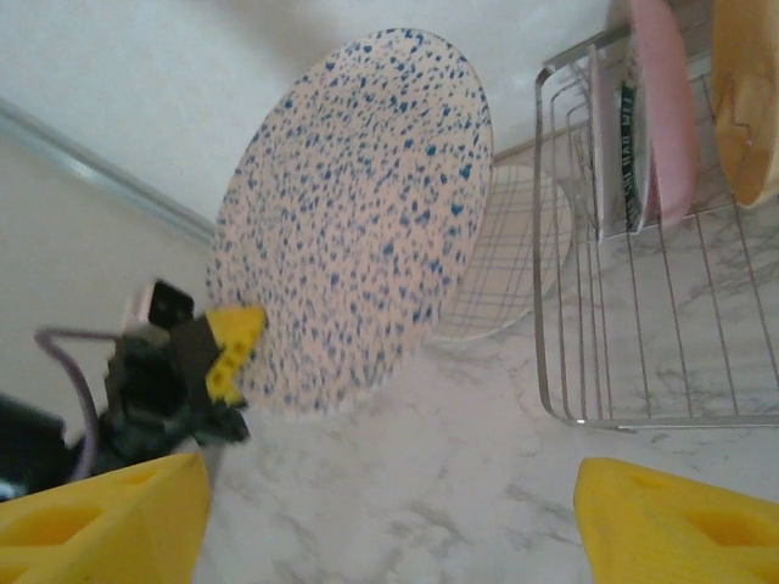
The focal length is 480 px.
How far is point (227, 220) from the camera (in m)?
0.39
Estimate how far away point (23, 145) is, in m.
0.76
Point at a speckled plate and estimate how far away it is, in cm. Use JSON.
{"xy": [353, 209], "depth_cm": 29.6}
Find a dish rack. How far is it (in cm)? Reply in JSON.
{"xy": [659, 319], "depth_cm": 44.7}
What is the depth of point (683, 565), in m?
0.06
